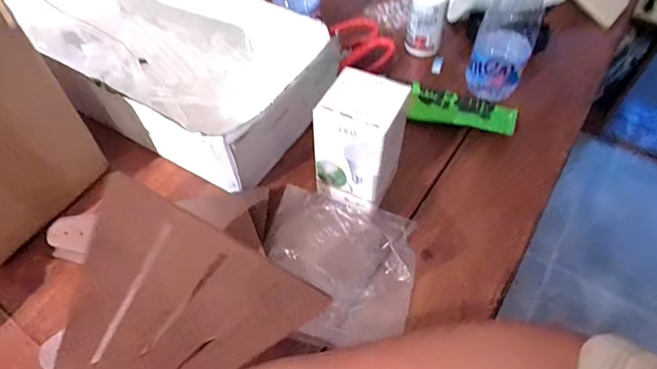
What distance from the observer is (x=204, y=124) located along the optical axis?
0.51 meters

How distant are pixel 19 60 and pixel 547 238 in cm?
125.7

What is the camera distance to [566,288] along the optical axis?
45.12 inches

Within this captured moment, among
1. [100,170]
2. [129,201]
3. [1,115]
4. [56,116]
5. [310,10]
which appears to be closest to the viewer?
[129,201]

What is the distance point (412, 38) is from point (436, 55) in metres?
0.04

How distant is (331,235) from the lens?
41.5 cm

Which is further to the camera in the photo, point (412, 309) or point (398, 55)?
point (398, 55)

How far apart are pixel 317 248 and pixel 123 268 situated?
0.23 metres

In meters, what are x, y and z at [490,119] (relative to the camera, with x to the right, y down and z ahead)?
(0.187, -0.074, 0.494)

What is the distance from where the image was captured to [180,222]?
0.631ft

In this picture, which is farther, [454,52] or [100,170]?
[454,52]

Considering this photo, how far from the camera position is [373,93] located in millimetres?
374

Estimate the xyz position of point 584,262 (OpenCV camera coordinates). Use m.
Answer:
(0.713, 0.219, 1.196)

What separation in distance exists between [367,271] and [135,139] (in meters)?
0.31

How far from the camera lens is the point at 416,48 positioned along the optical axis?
59.2cm

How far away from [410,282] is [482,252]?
7.7 centimetres

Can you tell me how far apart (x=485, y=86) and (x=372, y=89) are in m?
0.22

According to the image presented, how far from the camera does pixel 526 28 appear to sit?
0.49 m

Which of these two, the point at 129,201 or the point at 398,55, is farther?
the point at 398,55

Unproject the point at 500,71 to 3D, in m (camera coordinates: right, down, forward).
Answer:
(0.203, -0.134, 0.507)

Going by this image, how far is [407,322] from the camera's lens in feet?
1.22

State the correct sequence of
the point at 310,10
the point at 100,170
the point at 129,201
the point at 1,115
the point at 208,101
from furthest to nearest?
1. the point at 310,10
2. the point at 208,101
3. the point at 100,170
4. the point at 1,115
5. the point at 129,201

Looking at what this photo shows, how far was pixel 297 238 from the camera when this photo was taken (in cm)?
41.4
